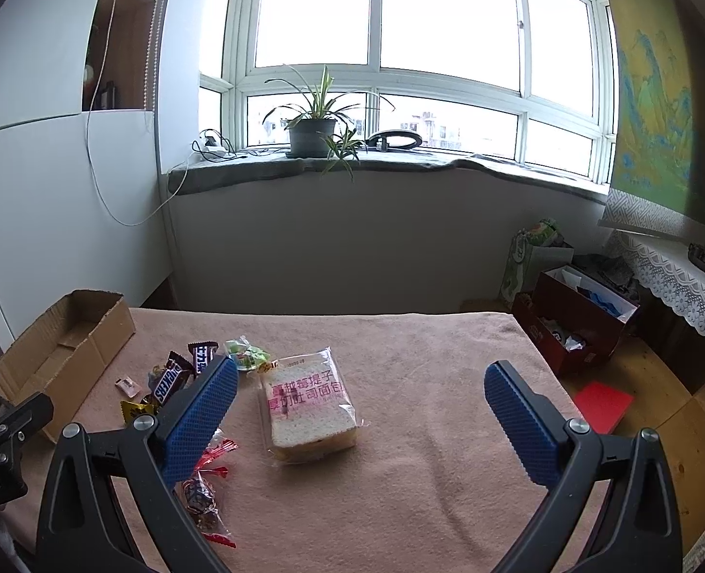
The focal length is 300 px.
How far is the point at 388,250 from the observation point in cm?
86.3

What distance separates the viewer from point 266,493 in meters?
0.21

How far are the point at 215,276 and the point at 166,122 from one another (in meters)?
0.53

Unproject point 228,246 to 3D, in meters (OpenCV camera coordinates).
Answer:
(-0.370, -0.117, 0.831)

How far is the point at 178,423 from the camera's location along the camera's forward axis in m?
0.07

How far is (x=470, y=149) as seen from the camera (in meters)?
1.45

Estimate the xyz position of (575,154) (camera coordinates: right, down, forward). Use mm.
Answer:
(1485, -863, 1432)

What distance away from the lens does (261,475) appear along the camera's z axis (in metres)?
0.22

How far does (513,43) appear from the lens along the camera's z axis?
1.12 meters

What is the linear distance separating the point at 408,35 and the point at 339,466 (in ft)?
5.78

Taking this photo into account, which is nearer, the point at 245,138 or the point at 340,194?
the point at 340,194

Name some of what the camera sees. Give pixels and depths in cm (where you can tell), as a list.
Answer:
- red-ended dark sweet (202, 498): 17.0 cm
- potted plant (311, 128): 74.5 cm
- lace-covered shelf (682, 283)
- dark red box (575, 327): 63.3 cm
- empty cardboard box (62, 338)

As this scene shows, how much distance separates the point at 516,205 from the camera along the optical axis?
0.81 m

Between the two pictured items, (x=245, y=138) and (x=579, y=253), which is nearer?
(x=579, y=253)

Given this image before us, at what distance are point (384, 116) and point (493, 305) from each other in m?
1.07

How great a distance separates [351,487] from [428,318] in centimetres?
28.9

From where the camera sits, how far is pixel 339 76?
1.23 m

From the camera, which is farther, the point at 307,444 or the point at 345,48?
the point at 345,48
